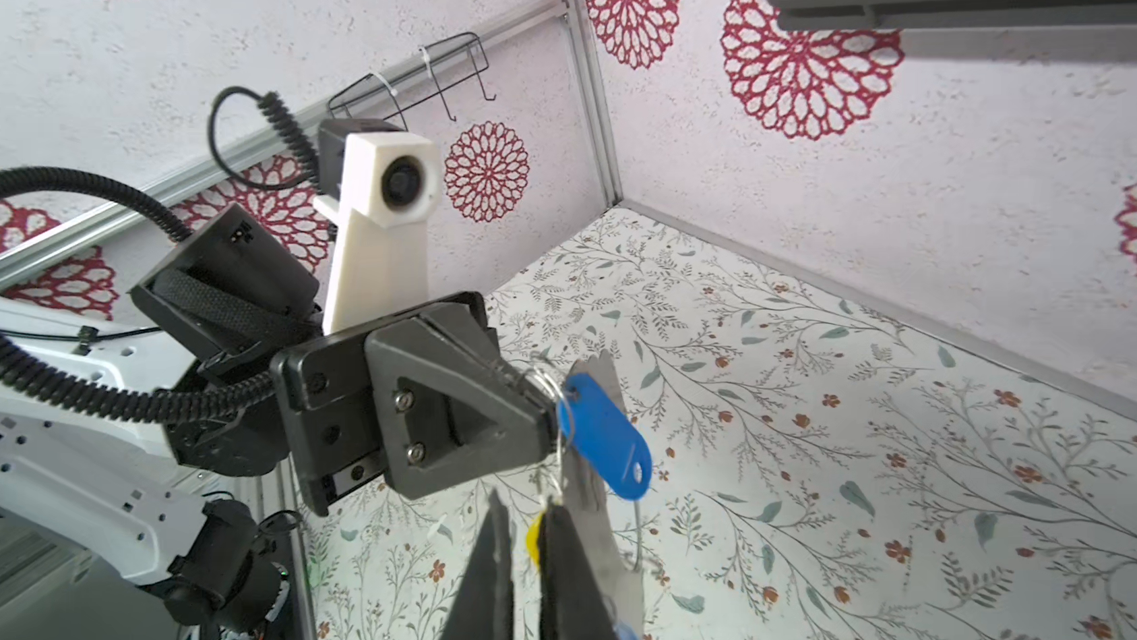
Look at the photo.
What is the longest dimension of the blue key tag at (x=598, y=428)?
4.0 centimetres end to end.
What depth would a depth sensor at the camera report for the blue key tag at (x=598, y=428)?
Its depth is about 14.6 centimetres.
